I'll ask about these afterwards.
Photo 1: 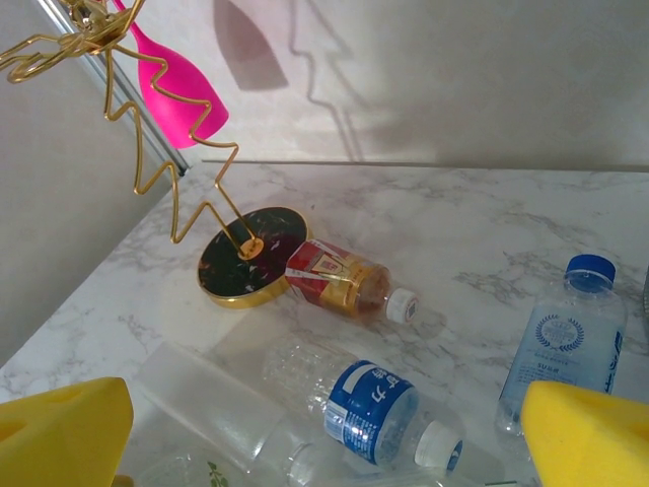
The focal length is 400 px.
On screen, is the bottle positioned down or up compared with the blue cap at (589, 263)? down
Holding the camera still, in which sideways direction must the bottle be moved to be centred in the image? left
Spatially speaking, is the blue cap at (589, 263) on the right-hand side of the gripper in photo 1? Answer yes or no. yes
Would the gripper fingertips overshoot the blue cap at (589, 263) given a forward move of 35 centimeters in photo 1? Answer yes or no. yes
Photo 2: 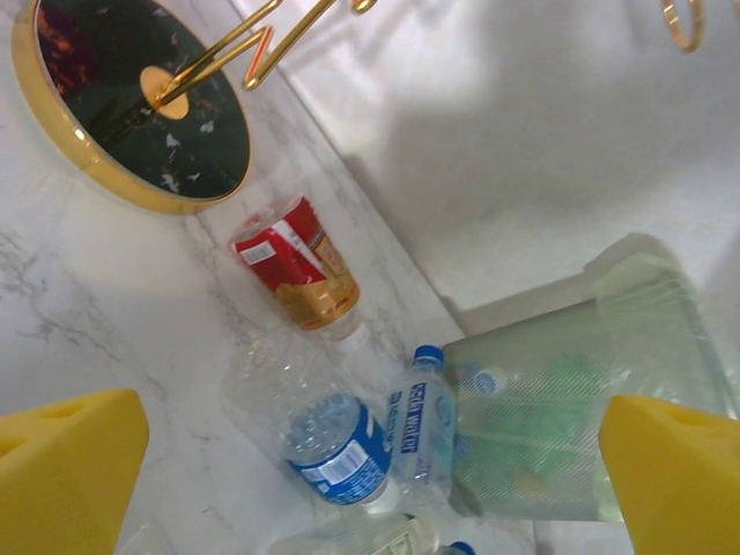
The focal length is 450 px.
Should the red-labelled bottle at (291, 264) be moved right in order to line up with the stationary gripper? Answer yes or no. yes
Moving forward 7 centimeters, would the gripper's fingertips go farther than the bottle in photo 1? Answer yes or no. no
